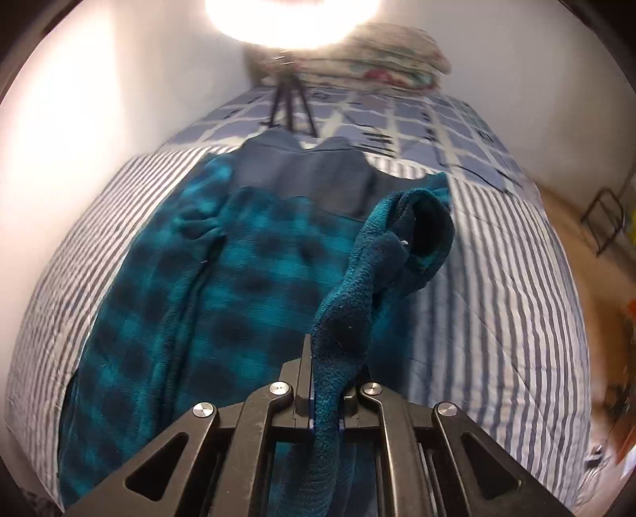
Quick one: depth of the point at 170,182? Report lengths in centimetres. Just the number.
35.4
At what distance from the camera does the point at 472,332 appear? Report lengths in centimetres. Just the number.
21.5
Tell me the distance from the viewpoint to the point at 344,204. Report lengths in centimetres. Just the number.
29.6
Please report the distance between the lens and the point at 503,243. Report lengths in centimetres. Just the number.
28.7
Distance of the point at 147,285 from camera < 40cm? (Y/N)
Y.
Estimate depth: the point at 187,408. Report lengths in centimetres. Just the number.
16.5
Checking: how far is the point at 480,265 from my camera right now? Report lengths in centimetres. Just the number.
26.4
